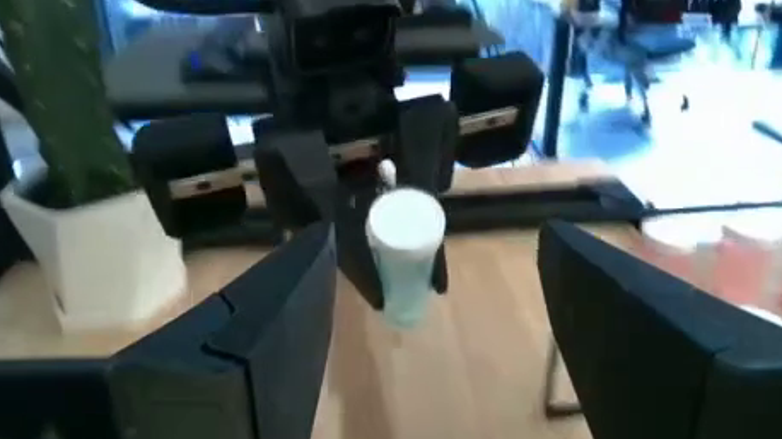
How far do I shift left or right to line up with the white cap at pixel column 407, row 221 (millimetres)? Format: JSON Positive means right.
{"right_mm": -6}
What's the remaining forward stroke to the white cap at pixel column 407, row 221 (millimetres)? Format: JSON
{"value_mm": 70}
